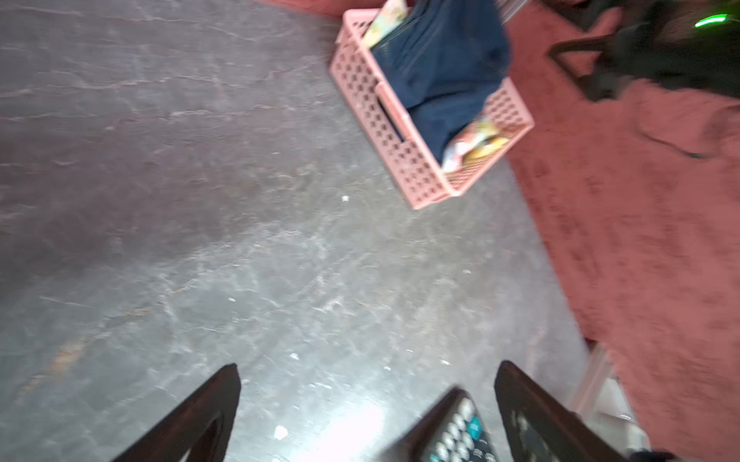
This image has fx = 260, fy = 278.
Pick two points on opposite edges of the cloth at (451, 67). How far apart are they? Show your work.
Actual span: about 17.2 cm
Edges: (403, 22), (485, 99)
Span in the image = sqrt((485 - 403)^2 + (99 - 22)^2) = 112 px
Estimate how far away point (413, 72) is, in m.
0.39
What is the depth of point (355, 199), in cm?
35.1
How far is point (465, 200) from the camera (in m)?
0.48
